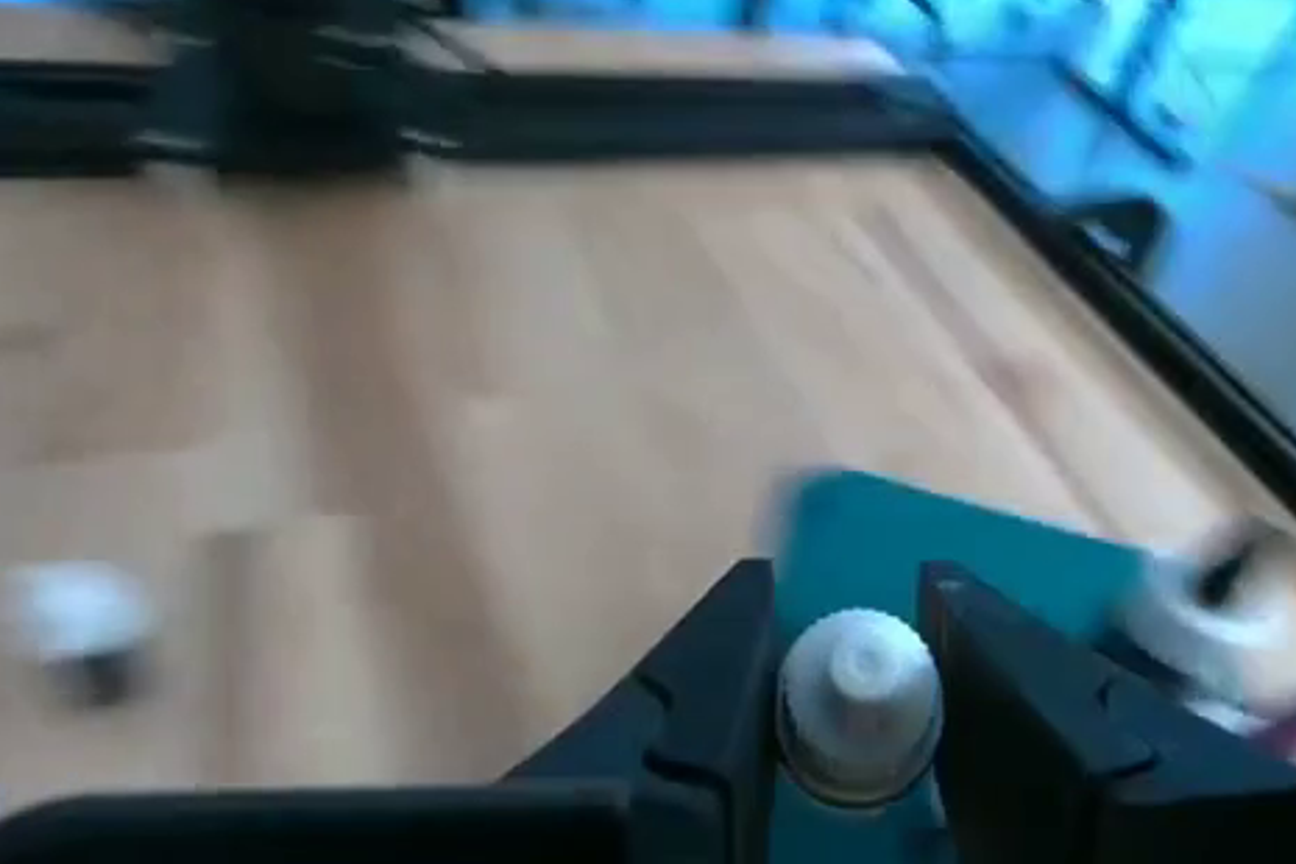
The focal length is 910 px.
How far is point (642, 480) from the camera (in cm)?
32.5
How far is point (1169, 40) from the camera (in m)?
3.42
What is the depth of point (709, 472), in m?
0.33
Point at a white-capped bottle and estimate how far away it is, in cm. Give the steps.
Pixel: (862, 709)
Edge pixels: (858, 608), (858, 806)
Span in pixels = 806 − 608 = 198 px
Actual span ≈ 2.0 cm
Depth = focal length × actual span ÷ span in pixels = 910 × 2.0 ÷ 198 = 9.2 cm
